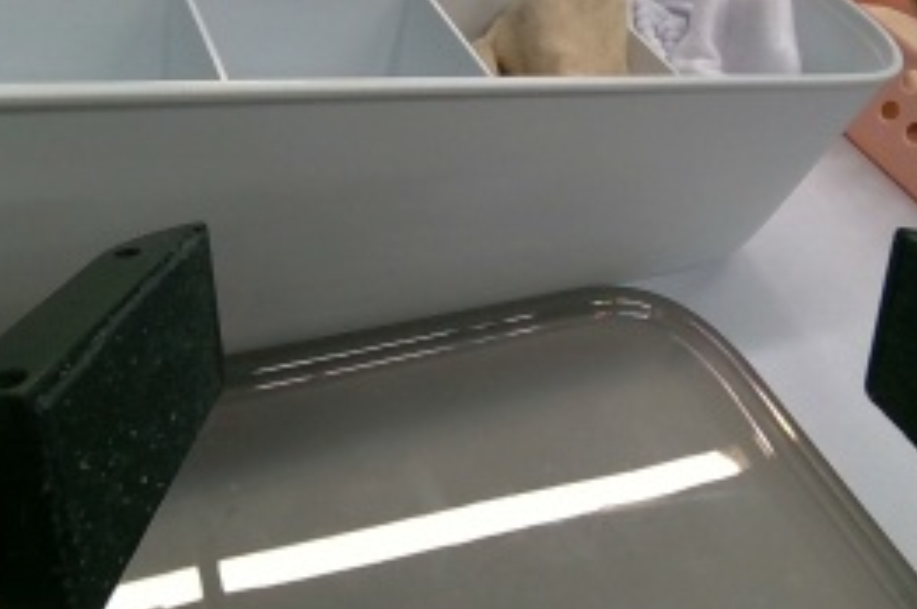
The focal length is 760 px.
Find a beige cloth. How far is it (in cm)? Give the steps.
Pixel: (558, 33)
Edge pixels: (495, 22), (624, 22)
Span in pixels = 624 - 495 = 129 px
Actual span ≈ 3.7 cm
Depth = focal length * actual span / span in pixels = 760 * 3.7 / 129 = 21.8 cm
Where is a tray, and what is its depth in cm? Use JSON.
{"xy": [512, 488], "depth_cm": 16.4}
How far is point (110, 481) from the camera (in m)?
0.07
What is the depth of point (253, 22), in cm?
19.1
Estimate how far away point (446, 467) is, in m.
0.16
